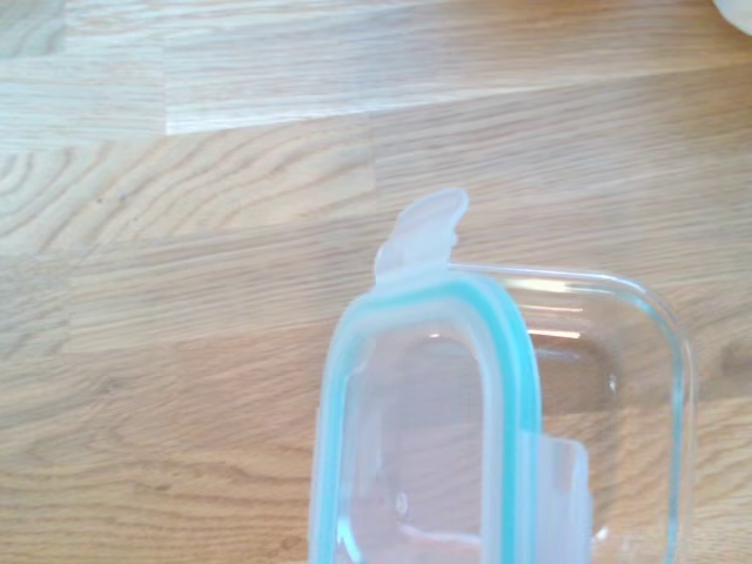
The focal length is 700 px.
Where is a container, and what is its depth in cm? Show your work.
Location: (437, 478)
Opposite edges: (324, 377), (692, 377)
Size in pixels = 692 - 324 = 368 px
Real size ≈ 16.2 cm
Distance from the camera = focal length · real size / size in pixels = 700 · 16.2 / 368 = 30.8 cm
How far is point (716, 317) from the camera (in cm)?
31.3
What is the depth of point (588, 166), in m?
0.328
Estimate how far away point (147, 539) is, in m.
0.316
